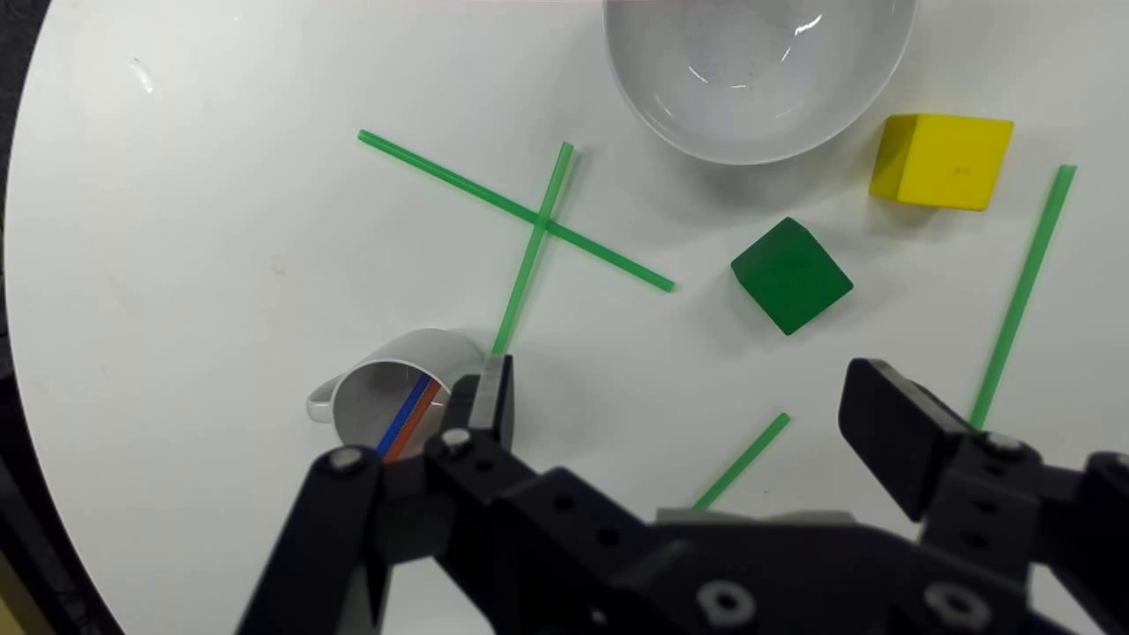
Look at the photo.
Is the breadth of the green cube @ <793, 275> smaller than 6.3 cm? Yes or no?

yes

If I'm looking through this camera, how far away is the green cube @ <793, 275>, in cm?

Somewhere near 36.9 cm.

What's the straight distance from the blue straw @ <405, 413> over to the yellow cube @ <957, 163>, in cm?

Approximately 37.7 cm.

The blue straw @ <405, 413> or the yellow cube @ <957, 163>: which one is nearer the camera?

Closer: the yellow cube

